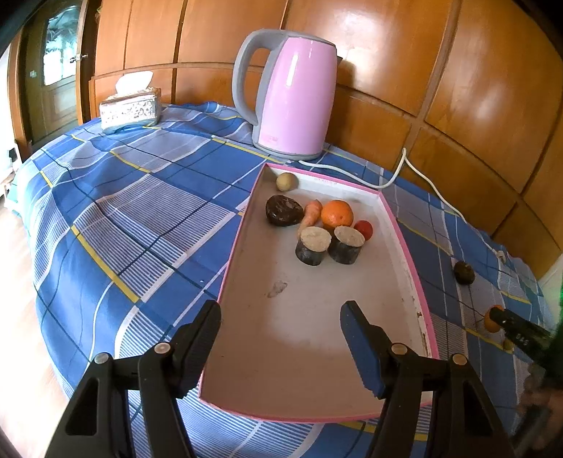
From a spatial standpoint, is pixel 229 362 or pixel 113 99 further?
pixel 113 99

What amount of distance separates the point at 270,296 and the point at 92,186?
0.315m

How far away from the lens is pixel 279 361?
5.68 inches

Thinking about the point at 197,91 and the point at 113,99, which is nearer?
the point at 113,99

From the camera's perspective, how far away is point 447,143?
0.401 metres

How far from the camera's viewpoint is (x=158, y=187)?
0.280m

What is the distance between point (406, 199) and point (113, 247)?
496mm

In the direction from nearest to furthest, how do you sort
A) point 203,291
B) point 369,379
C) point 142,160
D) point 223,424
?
point 369,379
point 223,424
point 203,291
point 142,160

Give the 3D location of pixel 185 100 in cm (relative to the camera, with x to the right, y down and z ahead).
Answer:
(-32.7, -45.1, 62.5)

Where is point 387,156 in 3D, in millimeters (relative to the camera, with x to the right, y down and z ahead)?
(263, -184, 493)

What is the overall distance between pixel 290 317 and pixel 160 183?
0.841 feet

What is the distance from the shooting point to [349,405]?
12.3 cm

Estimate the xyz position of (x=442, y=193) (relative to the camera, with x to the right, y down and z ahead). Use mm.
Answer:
(420, -101, 467)

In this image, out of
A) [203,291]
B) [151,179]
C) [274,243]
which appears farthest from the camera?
[151,179]

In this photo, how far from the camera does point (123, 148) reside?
364 mm

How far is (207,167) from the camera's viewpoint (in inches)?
13.25

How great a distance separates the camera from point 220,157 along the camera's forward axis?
14.27 inches

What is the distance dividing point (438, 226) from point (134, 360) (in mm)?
493

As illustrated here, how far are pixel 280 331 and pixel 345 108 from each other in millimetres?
512

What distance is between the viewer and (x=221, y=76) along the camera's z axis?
54.3 centimetres

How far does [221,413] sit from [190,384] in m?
0.089

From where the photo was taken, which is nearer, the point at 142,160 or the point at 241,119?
the point at 142,160

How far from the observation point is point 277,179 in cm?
30.3
